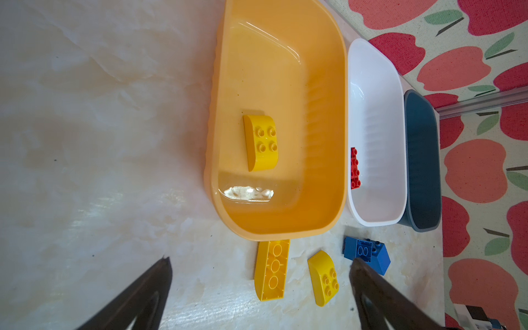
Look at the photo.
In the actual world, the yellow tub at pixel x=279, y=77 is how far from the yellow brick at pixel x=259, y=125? 0.089 m
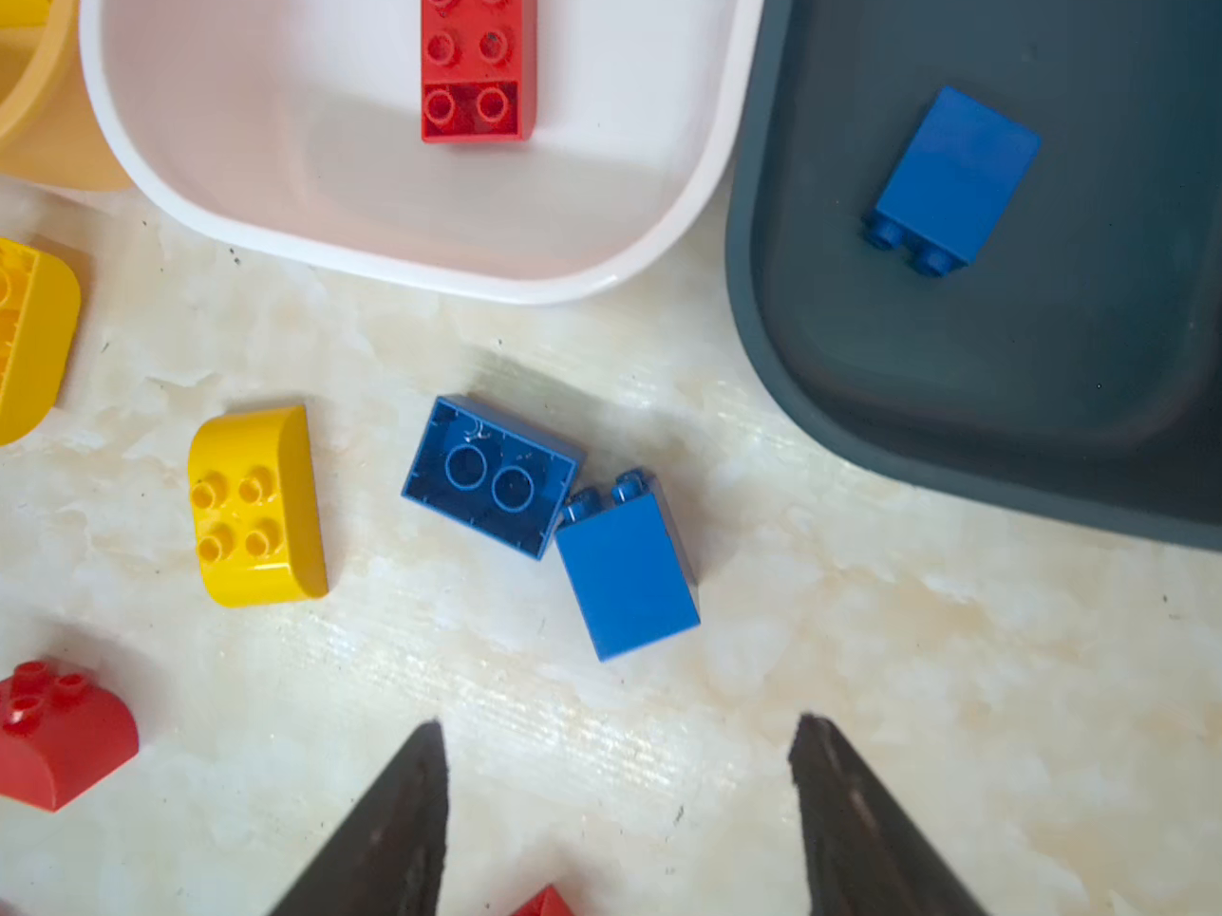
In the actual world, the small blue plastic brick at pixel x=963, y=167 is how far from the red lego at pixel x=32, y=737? 0.333 m
